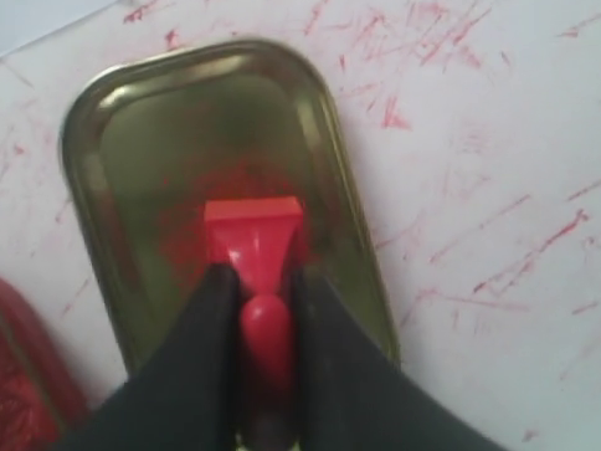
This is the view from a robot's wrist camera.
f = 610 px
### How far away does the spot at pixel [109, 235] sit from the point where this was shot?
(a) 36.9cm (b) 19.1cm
b

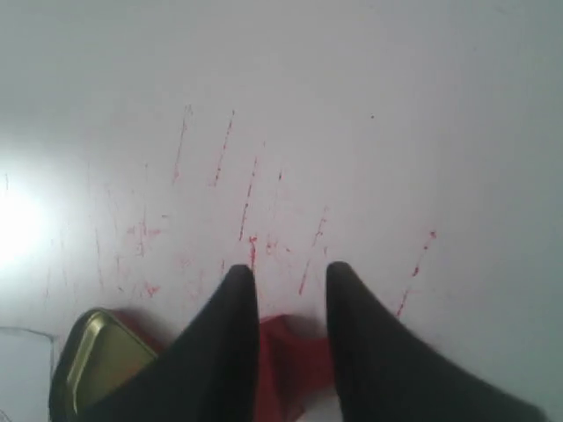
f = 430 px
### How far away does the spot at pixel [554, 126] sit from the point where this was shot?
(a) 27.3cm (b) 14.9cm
b

